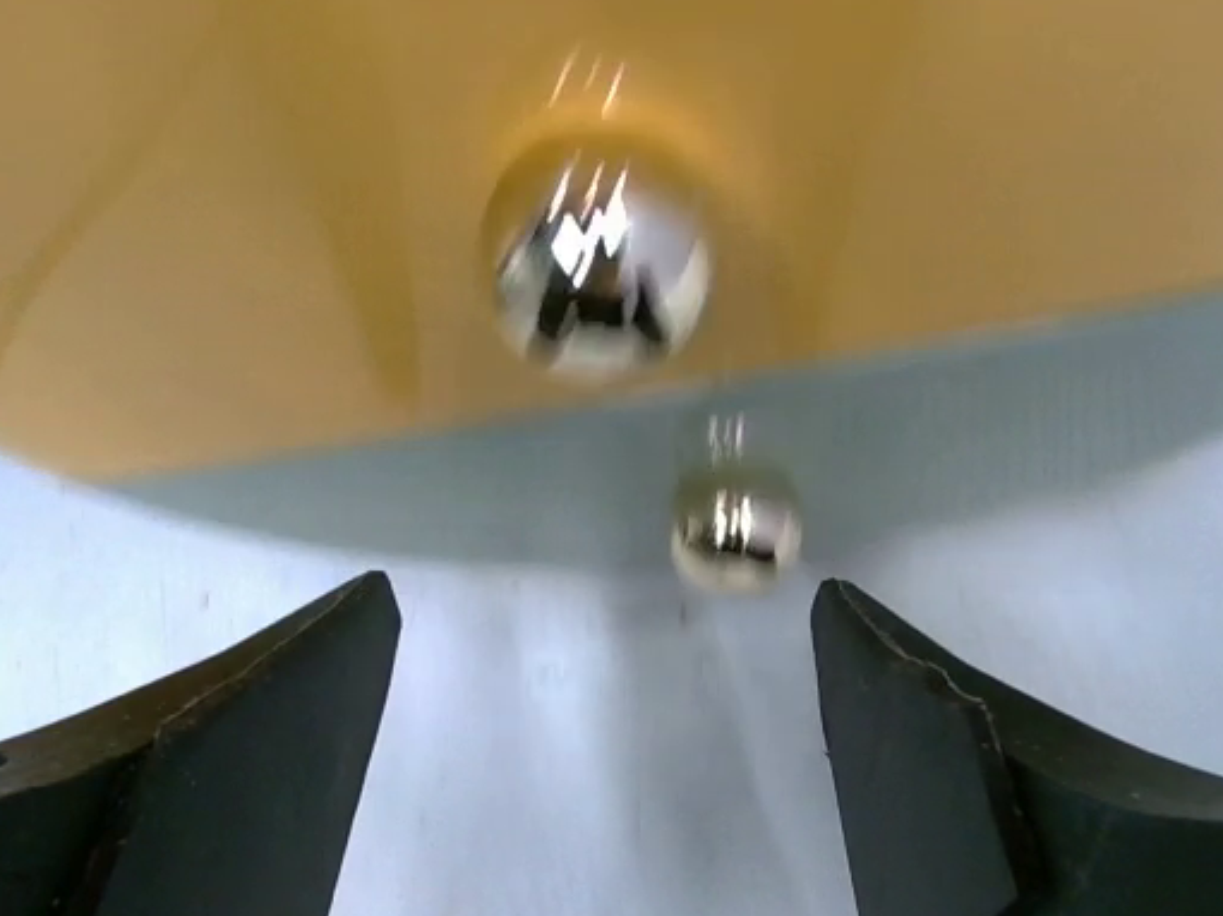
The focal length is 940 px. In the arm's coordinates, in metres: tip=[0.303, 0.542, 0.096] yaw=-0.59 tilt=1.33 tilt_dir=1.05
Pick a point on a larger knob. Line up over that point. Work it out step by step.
Larger knob: pixel (593, 257)
Going straight down, the gripper lands at: (691, 697)
Gap right in the image ≈ 0.020 m (measured parallel to the ground, though from here the point appears left of the landing spot)
Gap up in the image ≈ 0.011 m
Image right, in the arm's axes = (cos(yaw), sin(yaw)) = (cos(-0.59), sin(-0.59)) = (0.831, -0.556)
Image up, in the arm's axes = (-sin(yaw), cos(yaw)) = (0.556, 0.831)
Move = gap right · image right + gap up · image up = 0.020 · (0.831, -0.556) + 0.011 · (0.556, 0.831) = (0.023, -0.002) m
New position = tip + move = (0.303, 0.542) + (0.023, -0.002) = (0.326, 0.540) m
Length of the move = √(0.023² + (-0.002)²) = 0.023 m
Lined up already (within 0.02 m)? 0.023 ≥ 0.02, so no
